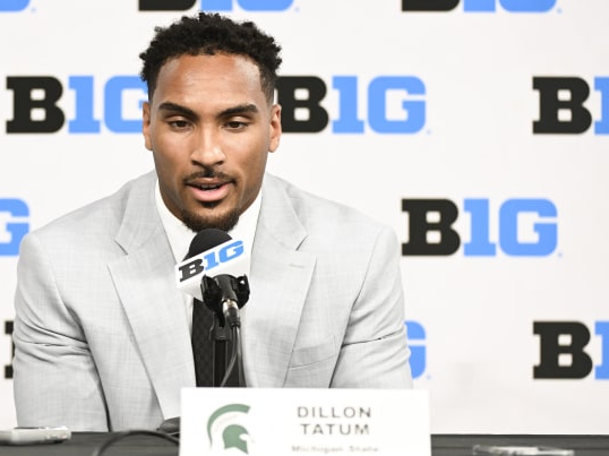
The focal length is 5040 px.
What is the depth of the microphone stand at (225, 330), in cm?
471.6
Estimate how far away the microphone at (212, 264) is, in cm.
473.4
